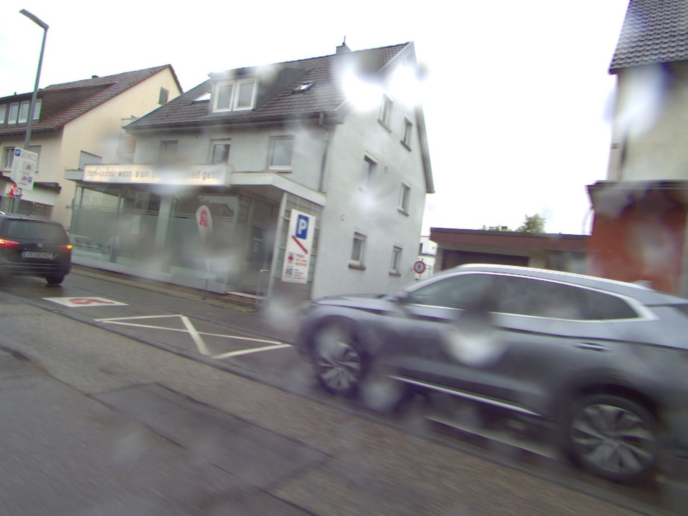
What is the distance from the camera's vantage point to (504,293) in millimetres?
4170

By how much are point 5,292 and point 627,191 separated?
12.5 m

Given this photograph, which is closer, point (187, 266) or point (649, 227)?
point (649, 227)

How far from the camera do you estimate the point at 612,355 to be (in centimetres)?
355

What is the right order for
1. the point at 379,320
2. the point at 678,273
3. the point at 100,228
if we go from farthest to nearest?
the point at 100,228, the point at 678,273, the point at 379,320

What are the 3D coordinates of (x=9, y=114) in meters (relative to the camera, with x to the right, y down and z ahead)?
(-19.10, -7.86, 24.68)

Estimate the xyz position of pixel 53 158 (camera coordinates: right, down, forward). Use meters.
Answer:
(-14.74, -4.84, 21.82)

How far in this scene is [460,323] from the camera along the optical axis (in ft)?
13.9

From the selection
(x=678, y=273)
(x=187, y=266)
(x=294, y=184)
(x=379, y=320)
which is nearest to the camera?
(x=379, y=320)

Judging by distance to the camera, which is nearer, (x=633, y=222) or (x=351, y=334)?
(x=351, y=334)

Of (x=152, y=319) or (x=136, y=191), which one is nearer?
(x=152, y=319)

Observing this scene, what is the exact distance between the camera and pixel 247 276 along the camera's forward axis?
1468cm

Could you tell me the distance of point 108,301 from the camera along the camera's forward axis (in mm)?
9741

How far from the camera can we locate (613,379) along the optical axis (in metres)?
3.47

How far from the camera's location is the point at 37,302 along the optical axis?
8.53 meters

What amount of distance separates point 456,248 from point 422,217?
837 cm

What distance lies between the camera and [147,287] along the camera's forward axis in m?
12.7

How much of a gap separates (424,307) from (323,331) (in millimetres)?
1295

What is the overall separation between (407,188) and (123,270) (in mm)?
12071

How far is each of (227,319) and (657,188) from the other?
8183mm

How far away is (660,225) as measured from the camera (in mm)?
7185

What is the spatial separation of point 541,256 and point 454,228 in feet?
8.08

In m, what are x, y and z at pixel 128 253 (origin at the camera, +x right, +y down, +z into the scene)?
(-7.35, -0.13, 14.60)
